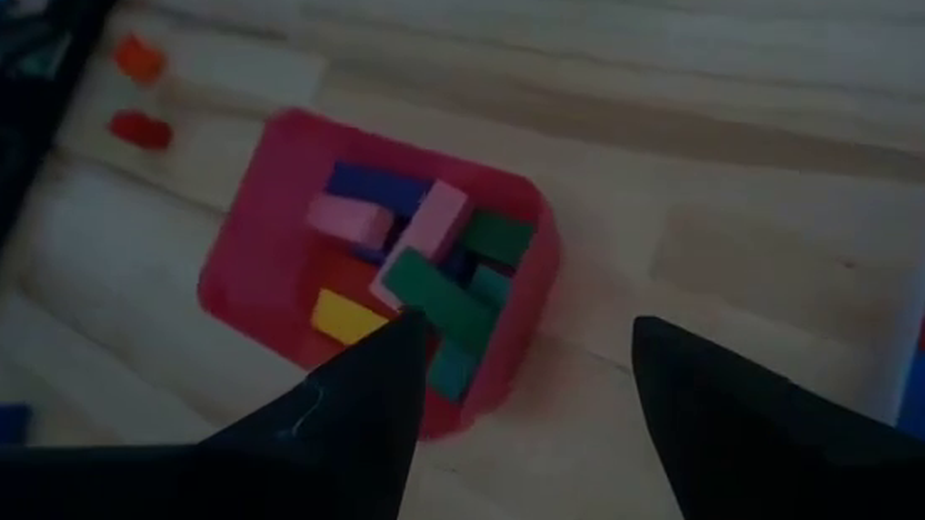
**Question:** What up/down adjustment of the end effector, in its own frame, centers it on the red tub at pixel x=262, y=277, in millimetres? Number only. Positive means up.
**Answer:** -86

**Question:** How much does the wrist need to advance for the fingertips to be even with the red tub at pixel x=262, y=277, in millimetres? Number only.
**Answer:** 214

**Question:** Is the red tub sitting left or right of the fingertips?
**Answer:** left

